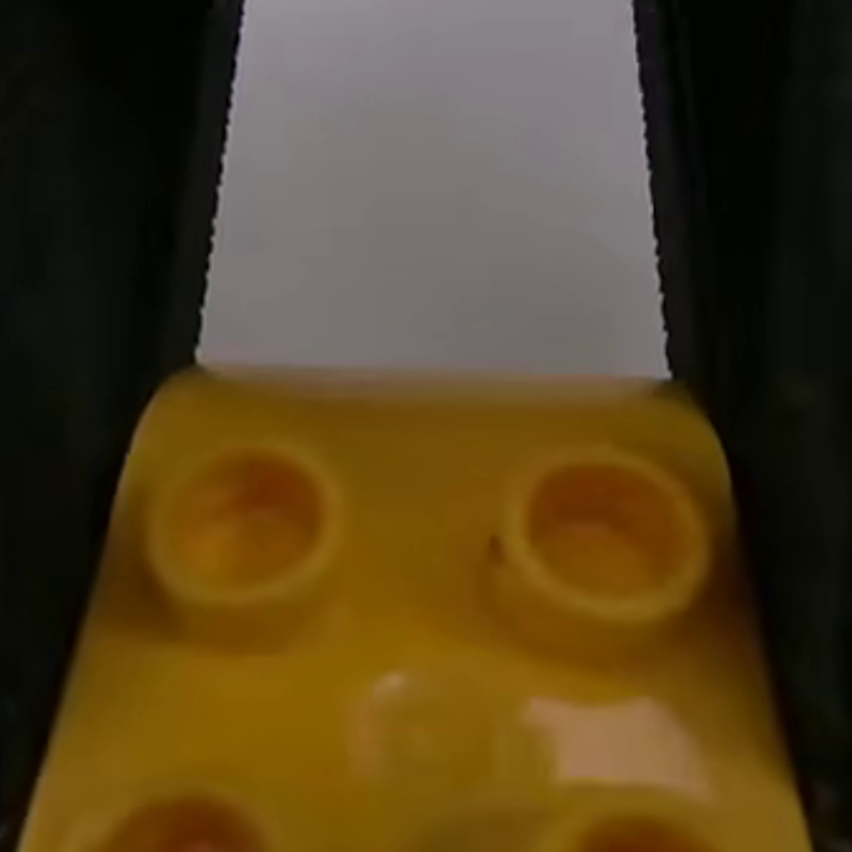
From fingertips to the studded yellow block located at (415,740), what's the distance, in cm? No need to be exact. That's about 4 centimeters.
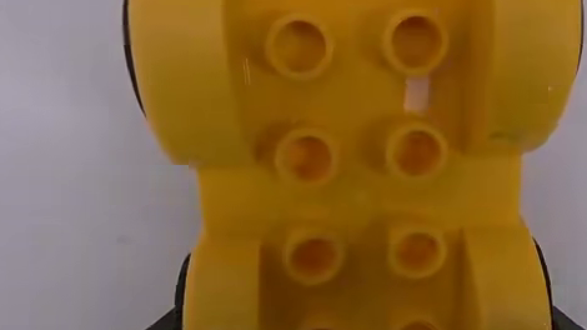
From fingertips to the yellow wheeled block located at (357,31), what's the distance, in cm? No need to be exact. That's about 6 centimeters.
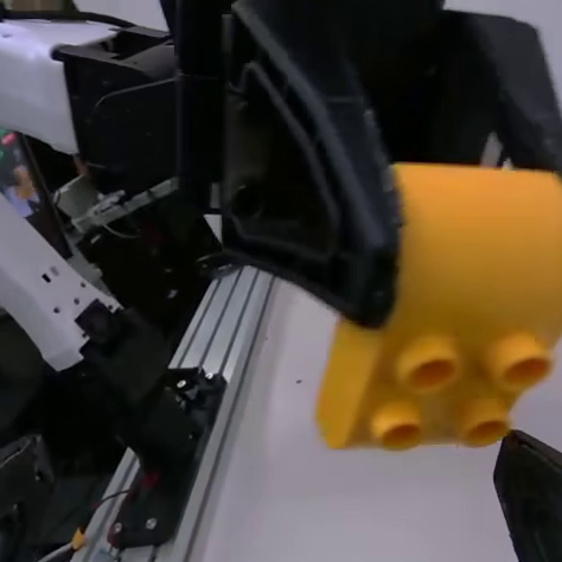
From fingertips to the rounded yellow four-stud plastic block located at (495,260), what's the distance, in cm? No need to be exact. That's about 6 centimeters.
